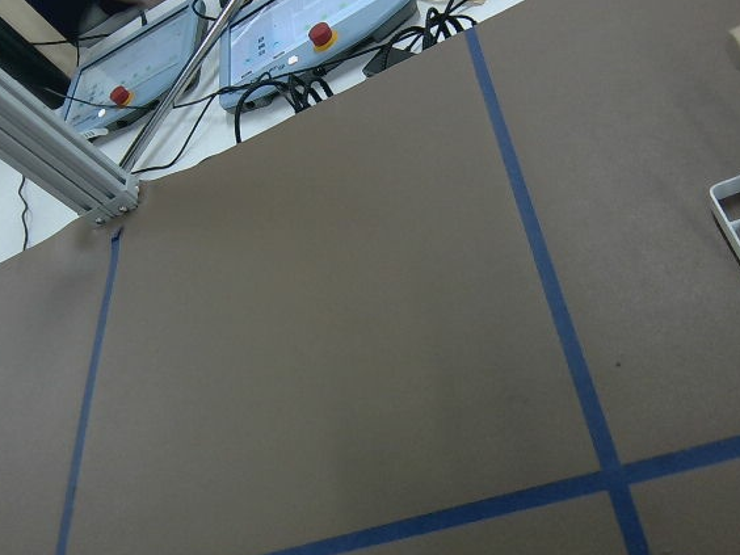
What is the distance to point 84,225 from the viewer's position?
67.0 centimetres

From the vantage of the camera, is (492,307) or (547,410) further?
(492,307)

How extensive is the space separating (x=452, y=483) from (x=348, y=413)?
0.086 meters

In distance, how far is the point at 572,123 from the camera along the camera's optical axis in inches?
16.79

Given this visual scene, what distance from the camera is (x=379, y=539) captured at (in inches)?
13.55

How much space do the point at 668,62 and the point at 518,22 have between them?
0.139 metres

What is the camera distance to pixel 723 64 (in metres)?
0.392

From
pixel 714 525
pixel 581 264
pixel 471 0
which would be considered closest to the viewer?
pixel 714 525

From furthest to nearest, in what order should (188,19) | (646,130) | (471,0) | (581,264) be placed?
(188,19)
(471,0)
(646,130)
(581,264)

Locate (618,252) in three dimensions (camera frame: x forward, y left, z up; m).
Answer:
(0.362, -0.149, 0.015)

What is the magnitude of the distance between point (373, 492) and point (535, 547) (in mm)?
99

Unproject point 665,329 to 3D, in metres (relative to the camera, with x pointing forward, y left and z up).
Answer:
(0.326, -0.160, -0.028)

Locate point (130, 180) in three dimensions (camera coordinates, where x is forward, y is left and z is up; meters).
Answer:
(0.632, 0.248, 0.101)

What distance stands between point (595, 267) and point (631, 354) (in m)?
0.061

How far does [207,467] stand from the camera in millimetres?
428

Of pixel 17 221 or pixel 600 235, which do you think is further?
pixel 17 221

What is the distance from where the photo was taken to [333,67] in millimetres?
774

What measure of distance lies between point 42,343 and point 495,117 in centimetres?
47.9

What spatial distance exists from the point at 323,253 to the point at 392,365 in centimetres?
12.4

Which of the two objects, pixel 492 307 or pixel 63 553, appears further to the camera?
pixel 63 553

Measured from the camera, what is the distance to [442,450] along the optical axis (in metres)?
0.352

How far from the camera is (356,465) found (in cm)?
37.5

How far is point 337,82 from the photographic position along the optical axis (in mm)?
764
